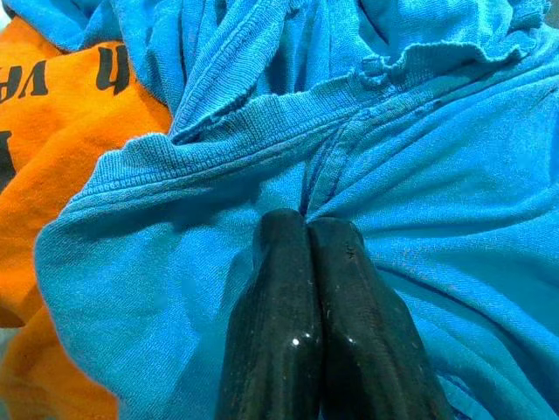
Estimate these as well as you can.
### If you measured straight from the spot at x=416, y=207 to the blue cloth at pixel x=420, y=174 with a ruler, what would you get?
1.0 cm

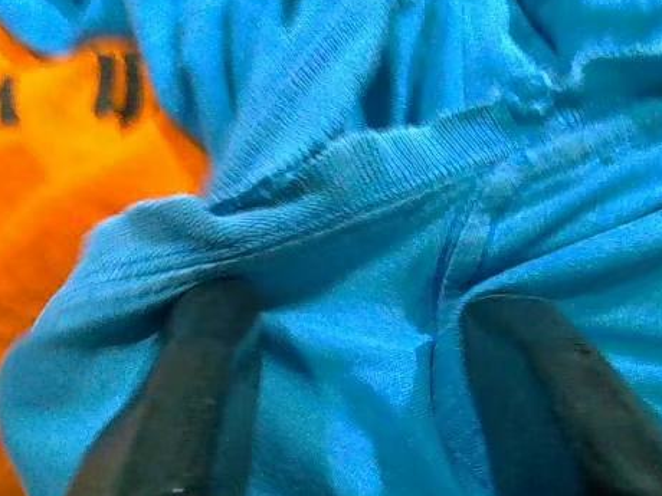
### If you measured straight from the spot at x=13, y=314 to the blue fabric at pixel x=436, y=108 with a ruler, what would you get?
9.6 cm

